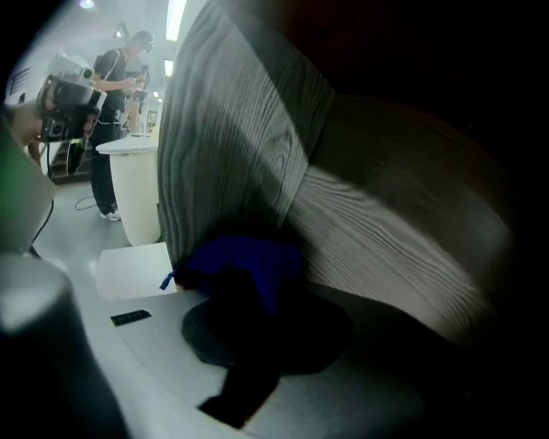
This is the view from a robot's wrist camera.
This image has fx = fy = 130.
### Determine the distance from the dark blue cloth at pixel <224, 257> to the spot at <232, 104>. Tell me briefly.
11.1 cm or so.

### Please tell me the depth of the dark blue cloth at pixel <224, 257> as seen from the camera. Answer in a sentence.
I'd say 10.0 cm.

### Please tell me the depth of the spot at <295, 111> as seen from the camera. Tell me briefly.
8.9 cm from the camera.

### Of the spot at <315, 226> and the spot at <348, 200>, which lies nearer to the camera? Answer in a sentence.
The spot at <348, 200> is nearer the lens.

